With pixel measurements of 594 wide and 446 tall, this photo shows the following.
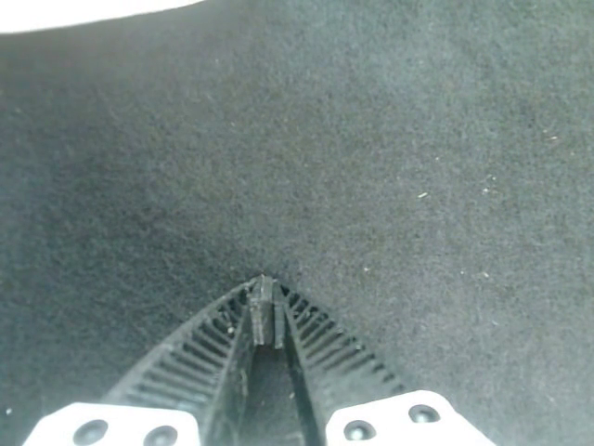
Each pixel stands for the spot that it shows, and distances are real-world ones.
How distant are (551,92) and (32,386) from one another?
175 mm

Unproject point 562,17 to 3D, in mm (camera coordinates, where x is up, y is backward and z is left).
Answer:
(64, -129, -79)

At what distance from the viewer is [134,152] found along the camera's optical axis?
12.0 cm

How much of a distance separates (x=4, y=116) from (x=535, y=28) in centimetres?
15.9

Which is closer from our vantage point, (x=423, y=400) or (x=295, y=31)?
(x=423, y=400)

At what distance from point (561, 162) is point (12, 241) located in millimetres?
163

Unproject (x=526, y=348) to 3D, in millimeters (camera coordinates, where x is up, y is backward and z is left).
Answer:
(-38, -127, -66)

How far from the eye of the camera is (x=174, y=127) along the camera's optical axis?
0.12 m

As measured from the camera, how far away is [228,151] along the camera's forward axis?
0.400ft

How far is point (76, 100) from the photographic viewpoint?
120 mm

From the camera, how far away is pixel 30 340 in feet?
0.39

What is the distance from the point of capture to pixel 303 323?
102 mm

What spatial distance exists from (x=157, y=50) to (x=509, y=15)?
106 millimetres

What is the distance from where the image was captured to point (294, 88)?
123mm

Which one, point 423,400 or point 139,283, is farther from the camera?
point 139,283

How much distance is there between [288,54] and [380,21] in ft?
0.10

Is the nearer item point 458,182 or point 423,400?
point 423,400

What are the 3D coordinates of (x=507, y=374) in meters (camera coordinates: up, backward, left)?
(-0.046, -0.126, -0.060)

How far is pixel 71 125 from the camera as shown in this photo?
0.392ft

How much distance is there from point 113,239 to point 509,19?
0.13m

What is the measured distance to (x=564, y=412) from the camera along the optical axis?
0.13 meters
